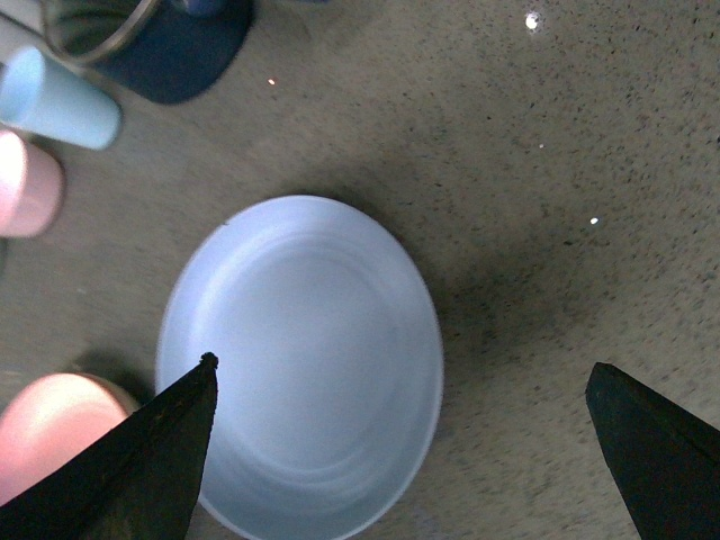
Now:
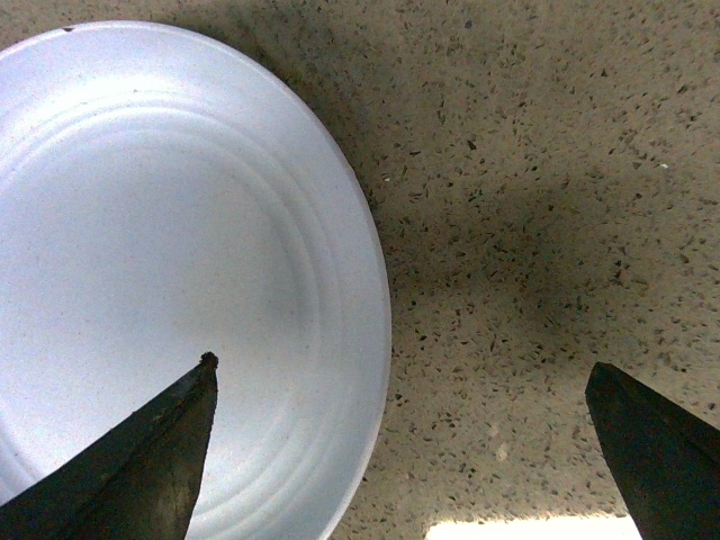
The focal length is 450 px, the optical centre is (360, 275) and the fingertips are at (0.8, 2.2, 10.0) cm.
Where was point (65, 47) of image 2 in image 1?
[226, 234]
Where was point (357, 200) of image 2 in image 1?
[392, 241]
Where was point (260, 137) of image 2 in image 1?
[332, 232]
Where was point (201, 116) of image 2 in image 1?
[299, 235]
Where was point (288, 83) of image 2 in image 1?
[337, 201]
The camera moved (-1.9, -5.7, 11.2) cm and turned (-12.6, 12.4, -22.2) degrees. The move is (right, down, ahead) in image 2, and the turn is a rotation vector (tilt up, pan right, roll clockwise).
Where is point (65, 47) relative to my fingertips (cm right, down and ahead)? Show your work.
Match in image 1: (226, 234)
Lens distortion: small
With the camera's turn undone = (226, 234) rotated by (12.6, -12.4, 22.2) degrees = (152, 47)
Shift in x = 152 - 65 = 87 px
Pixels from centre = 152 - 360 = -208 px
Depth = (focal length * move right - pixels from centre * move ahead) / shift = (450 * (-1.9) - (-208) * 11.2) / 87 = (-855 - (-2329.6)) / 87 = 1474.6 / 87 = 16.9 cm
Right of the camera: about -11.2 cm
Down from the camera: about -8.6 cm
From the fingertips = (right, down, depth) - fingertips = (-11.2, -8.6, 16.9) - (0.8, 2.2, 10.0) = (-12.0, -10.8, 6.9) cm
Is that point where the fingertips would close? no
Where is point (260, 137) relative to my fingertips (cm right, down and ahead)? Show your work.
Match in image 1: (332, 232)
Lens distortion: small
With the camera's turn undone = (332, 232) rotated by (12.6, -12.4, 22.2) degrees = (270, 99)
Shift in y = 99 - 137 = -38 px
Pixels from centre = 99 - 275 = -176 px
Depth = (focal length * move down - pixels from centre * move ahead) / shift = (450 * (-5.7) - (-176) * 11.2) / (-38) = (-2565 - (-1971.2)) / (-38) = -593.8 / (-38) = 15.6 cm
Right of the camera = (x - centre x) * depth / focal length = (260 - 360) * 15.6 / 450 = -3.5 cm
Down from the camera = (y - centre y) * depth / focal length = (137 - 275) * 15.6 / 450 = -4.8 cm
From the fingertips = (right, down, depth) - fingertips = (-3.5, -4.8, 15.6) - (0.8, 2.2, 10.0) = (-4.3, -7.0, 5.6) cm
Is that point where the fingertips would close? no
